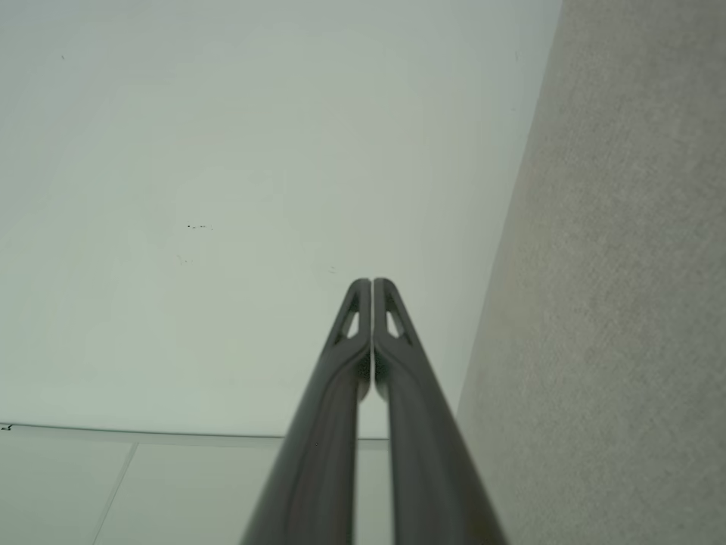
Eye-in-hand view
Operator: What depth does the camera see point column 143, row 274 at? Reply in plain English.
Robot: Point column 143, row 274 is at a depth of 66.8 cm.
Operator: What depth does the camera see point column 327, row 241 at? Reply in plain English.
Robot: Point column 327, row 241 is at a depth of 63.8 cm.
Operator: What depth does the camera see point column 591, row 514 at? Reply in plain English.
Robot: Point column 591, row 514 is at a depth of 22.1 cm.
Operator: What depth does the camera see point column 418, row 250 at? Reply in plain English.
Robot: Point column 418, row 250 is at a depth of 67.5 cm.
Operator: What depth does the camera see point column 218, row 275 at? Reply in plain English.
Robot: Point column 218, row 275 is at a depth of 66.5 cm.
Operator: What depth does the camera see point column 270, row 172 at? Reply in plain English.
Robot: Point column 270, row 172 is at a depth of 60.5 cm.
